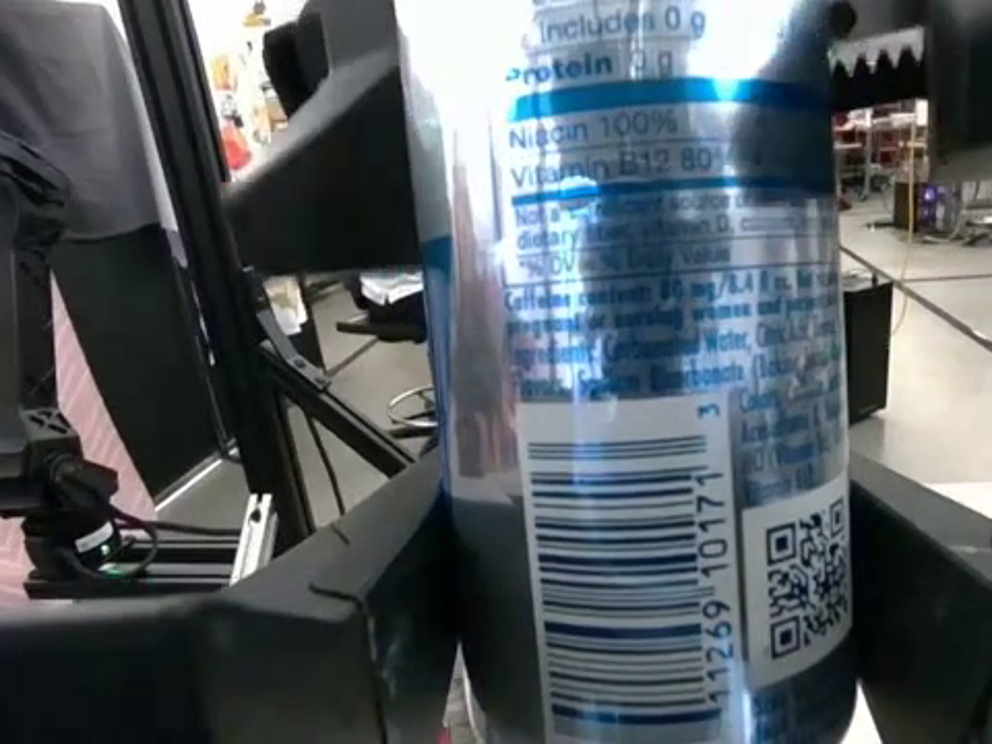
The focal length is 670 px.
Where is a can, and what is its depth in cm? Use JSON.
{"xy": [623, 125], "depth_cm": 6.7}
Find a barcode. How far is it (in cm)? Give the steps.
Position in the image: (629, 492)
Endpoints: (534, 578), (737, 565)
Size in pixels = sqrt((737 - 534)^2 + (578 - 565)^2) = 203 px
Actual size ≈ 2.1 cm
Depth = focal length * actual size / size in pixels = 670 * 2.1 / 203 = 6.9 cm
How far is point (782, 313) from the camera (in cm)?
7.0
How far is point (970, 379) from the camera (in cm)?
296.0
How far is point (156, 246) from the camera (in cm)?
256.7
